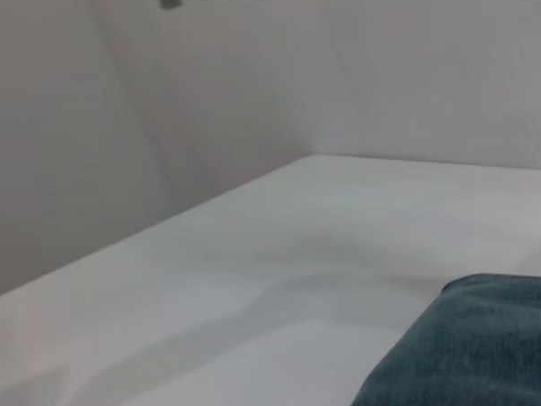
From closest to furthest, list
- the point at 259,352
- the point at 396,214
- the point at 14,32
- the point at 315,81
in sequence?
the point at 259,352
the point at 396,214
the point at 315,81
the point at 14,32

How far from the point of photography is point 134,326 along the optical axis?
468 mm

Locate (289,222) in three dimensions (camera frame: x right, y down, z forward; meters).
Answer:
(0.021, 0.021, 0.579)

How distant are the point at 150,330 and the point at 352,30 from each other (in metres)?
0.390

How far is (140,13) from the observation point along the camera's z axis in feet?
3.262

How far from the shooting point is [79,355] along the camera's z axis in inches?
17.83

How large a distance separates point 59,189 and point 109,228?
14.2 centimetres

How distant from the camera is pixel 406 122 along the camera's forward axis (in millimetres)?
618

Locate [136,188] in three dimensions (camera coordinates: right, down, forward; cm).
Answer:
(-31.1, -3.5, 127.5)

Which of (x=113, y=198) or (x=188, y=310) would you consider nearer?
(x=188, y=310)

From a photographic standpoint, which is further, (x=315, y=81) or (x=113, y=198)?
(x=113, y=198)

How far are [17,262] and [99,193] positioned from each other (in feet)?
0.736

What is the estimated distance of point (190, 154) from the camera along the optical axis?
44.03 inches

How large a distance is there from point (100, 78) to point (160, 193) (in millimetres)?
290

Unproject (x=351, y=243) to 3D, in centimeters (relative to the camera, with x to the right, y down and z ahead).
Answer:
(7.1, 3.5, 48.1)

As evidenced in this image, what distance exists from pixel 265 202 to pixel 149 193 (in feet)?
2.227

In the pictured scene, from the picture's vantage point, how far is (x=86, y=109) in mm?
1194

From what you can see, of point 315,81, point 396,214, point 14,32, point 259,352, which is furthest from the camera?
point 14,32

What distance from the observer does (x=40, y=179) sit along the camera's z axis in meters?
1.179

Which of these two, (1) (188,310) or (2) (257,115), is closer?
(1) (188,310)

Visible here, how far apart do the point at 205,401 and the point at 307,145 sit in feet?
1.656

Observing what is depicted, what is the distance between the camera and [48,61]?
1.142 meters

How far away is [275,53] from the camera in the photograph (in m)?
0.743
